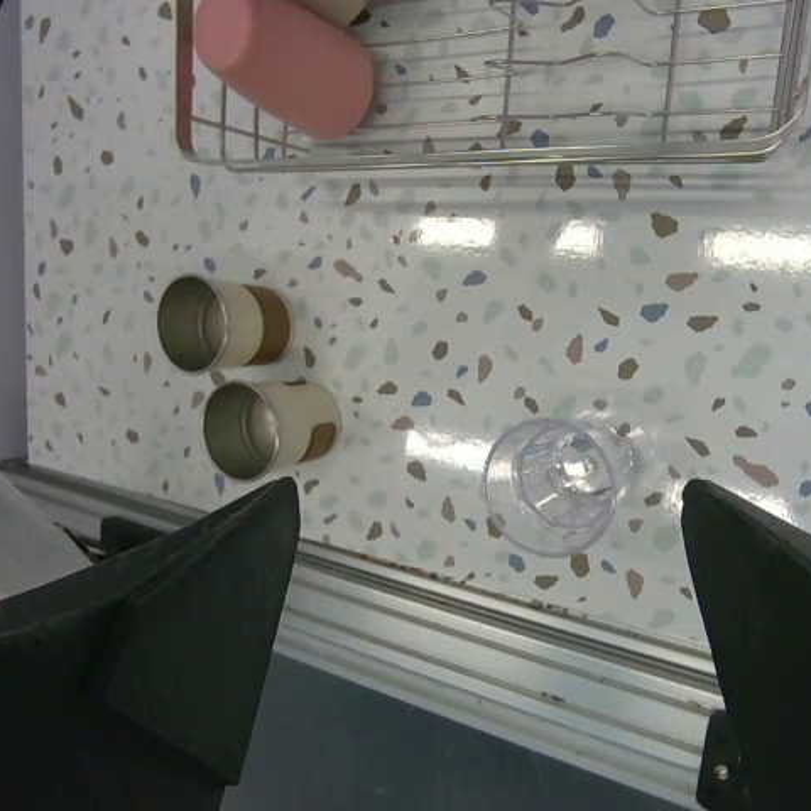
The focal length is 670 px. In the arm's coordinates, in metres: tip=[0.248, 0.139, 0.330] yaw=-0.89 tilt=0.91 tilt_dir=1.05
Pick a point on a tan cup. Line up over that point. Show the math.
Tan cup: pixel (276, 414)
Where the gripper would land: (697, 419)
Error right in the image ~ -0.284 m
Error up in the image ~ 0.001 m
Image right, in the arm's axes = (cos(yaw), sin(yaw)) = (cos(-0.89), sin(-0.89)) = (0.629, -0.777)
Image up, in the arm's axes = (-sin(yaw), cos(yaw)) = (0.777, 0.629)
Move = error right * image right + error up * image up = -0.284 * (0.629, -0.777) + 0.001 * (0.777, 0.629) = (-0.178, 0.221) m
Target = tip + move = (0.248, 0.139) + (-0.178, 0.221) = (0.070, 0.360) m
Distance to move = sqrt((-0.178)**2 + 0.221**2) = 0.284 m
Lined up already (within 0.02 m)? 0.284 >= 0.02, so no
